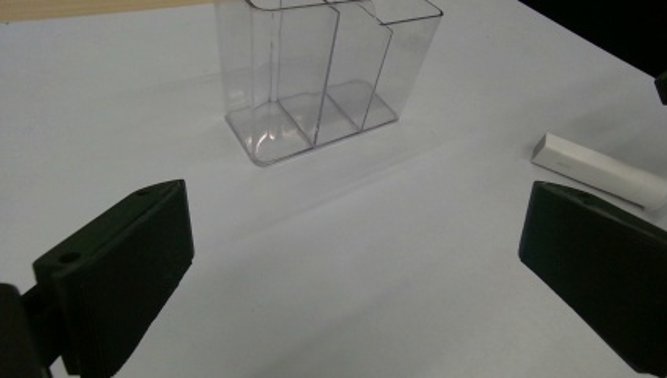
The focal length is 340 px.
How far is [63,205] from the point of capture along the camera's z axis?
0.183m

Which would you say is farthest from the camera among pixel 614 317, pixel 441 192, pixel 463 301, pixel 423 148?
pixel 423 148

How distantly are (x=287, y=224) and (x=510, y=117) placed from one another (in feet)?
0.762

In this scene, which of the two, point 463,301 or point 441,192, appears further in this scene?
point 441,192

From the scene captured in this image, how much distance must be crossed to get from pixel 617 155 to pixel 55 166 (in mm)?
425

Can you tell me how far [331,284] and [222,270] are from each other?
5.7 centimetres

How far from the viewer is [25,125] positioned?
0.212 m

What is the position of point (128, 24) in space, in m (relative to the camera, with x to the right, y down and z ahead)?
(-0.182, -0.145, 0.299)

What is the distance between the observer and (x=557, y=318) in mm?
190

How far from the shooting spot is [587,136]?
1.015 feet

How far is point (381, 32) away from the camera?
0.192 m

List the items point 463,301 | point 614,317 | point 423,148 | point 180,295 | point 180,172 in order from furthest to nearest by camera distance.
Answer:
point 423,148
point 180,172
point 463,301
point 180,295
point 614,317

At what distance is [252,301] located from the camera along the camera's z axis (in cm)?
16.8

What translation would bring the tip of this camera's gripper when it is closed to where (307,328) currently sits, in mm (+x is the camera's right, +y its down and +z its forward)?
(-23, 65, 53)

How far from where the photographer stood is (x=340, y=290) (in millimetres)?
180

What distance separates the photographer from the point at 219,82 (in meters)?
0.269

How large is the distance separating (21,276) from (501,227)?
264 millimetres

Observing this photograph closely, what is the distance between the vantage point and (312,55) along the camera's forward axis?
178 mm

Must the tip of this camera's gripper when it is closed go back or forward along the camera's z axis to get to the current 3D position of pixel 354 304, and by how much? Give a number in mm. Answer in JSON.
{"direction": "forward", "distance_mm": 65}

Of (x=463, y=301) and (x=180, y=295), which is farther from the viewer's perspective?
(x=463, y=301)

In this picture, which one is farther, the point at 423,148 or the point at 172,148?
the point at 423,148

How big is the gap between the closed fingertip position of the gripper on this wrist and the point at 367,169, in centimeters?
12.7

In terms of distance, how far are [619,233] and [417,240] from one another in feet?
0.475

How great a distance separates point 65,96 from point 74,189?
0.086 m

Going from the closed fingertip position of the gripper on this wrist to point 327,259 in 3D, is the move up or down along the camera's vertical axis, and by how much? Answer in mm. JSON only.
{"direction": "down", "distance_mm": 37}

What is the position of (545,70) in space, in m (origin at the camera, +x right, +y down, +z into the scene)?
(0.235, -0.133, 0.377)

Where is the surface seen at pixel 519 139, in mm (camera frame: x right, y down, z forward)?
(158, -42, 289)
